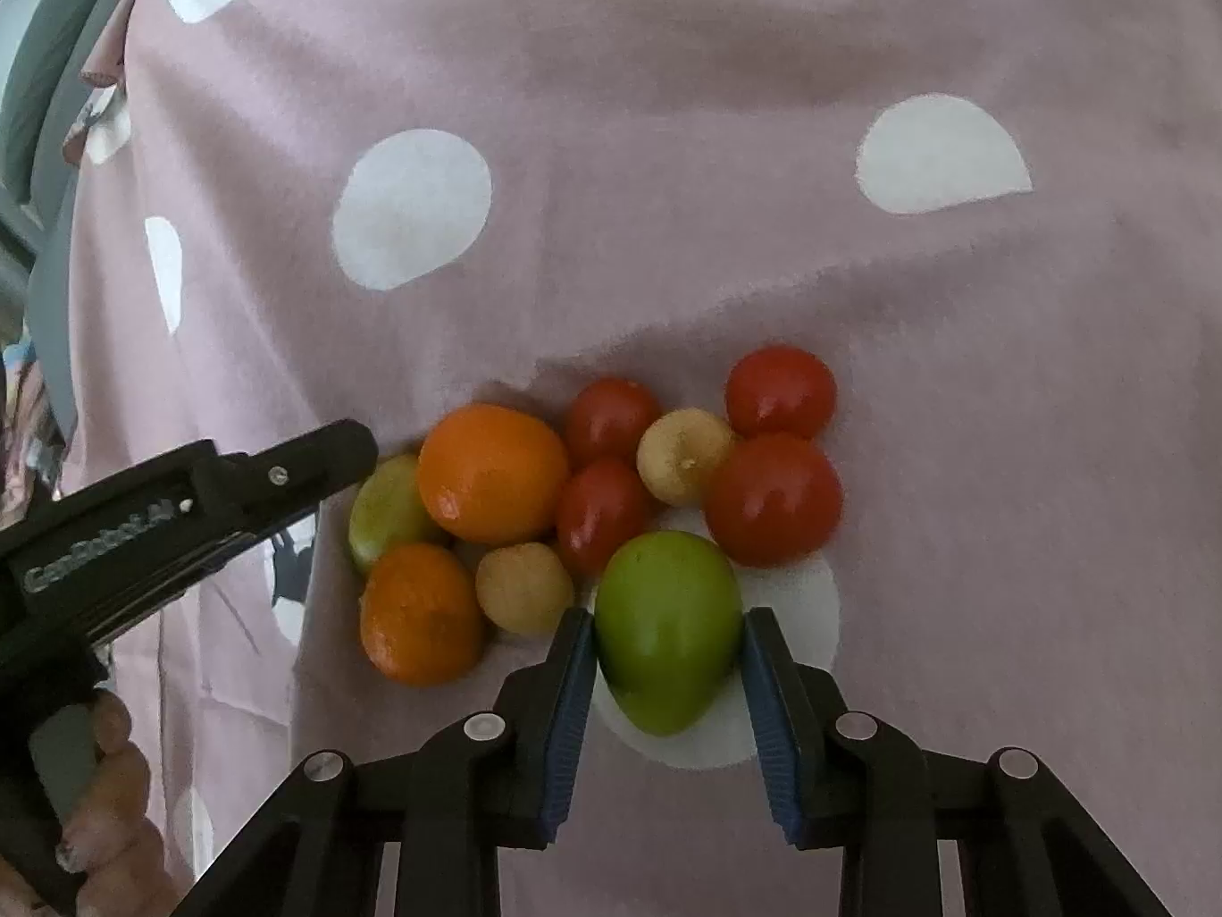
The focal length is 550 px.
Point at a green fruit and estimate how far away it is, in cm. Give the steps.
Position in the image: (667, 629)
Edges: (596, 639), (742, 626)
Apparent size = √((742 - 596)² + (639 - 626)²) = 147 px
Real size ≈ 3.0 cm
Depth = focal length × real size / apparent size = 550 × 3.0 / 147 = 11.2 cm
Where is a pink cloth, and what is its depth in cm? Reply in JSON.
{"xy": [760, 137], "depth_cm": 16.4}
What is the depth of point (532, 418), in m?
0.15
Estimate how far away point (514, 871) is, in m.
0.12
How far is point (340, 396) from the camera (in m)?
0.16
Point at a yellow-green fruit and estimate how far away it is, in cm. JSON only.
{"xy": [388, 509], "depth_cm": 15.3}
